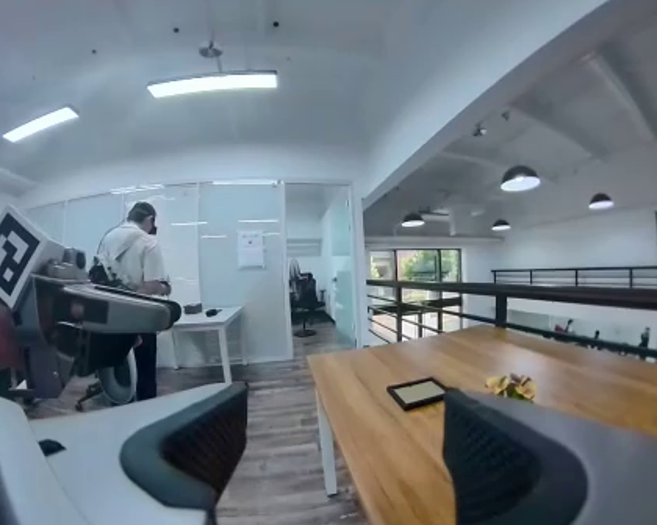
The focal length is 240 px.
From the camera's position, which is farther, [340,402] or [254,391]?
[254,391]

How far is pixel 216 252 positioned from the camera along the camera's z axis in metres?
2.768

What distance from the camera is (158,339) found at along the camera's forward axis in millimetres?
2556

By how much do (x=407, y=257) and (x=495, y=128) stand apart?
11.342 feet

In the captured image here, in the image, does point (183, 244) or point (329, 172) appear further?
point (329, 172)

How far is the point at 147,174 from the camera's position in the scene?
2544 mm

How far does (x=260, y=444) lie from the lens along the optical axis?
1.284 m

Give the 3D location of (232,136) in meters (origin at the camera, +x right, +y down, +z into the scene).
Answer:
(-1.245, -1.631, 2.767)

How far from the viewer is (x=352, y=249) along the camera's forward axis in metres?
3.122

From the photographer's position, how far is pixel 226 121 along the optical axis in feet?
8.963

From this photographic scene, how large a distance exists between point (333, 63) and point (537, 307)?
6.201 metres

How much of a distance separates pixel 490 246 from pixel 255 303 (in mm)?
6394

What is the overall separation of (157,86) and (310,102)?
6.200 feet

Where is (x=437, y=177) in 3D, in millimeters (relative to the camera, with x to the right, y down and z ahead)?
(2342, -1879, 4709)

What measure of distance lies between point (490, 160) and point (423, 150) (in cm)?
317.3

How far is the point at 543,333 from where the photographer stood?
837mm

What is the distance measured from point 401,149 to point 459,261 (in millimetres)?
4906

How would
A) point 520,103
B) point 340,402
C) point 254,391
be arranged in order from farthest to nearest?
1. point 520,103
2. point 254,391
3. point 340,402

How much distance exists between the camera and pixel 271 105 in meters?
2.765

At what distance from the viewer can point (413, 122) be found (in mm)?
1897

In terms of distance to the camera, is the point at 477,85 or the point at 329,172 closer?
the point at 477,85

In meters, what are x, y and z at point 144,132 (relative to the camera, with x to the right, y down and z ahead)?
(-2.450, -1.760, 2.503)

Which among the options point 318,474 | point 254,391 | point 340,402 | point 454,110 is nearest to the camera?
point 340,402
